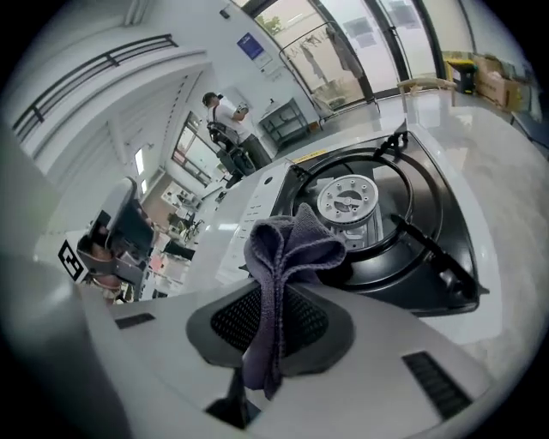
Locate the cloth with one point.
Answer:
(290, 243)

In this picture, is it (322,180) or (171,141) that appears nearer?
(322,180)

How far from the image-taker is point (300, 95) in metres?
1.72

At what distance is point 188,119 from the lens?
108.10 inches

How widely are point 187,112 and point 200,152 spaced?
4.547 ft

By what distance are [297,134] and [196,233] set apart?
4.06 m

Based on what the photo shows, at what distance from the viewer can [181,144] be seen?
11.954ft

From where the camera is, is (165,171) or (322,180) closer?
(322,180)

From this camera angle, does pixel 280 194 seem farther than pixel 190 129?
No

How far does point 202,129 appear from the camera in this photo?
2350mm

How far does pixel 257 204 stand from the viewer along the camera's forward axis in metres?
0.23

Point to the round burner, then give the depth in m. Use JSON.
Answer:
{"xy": [350, 198], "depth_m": 0.132}

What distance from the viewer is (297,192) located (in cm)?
18.4

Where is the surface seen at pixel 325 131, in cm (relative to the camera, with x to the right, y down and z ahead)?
(84.3, -141.0, 189.1)

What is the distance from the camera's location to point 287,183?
0.22 metres

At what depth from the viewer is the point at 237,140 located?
140.5 cm

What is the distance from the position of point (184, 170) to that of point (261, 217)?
6288mm

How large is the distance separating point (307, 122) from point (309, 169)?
259.1 centimetres

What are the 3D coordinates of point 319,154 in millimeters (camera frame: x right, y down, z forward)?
(77, -106, 209)
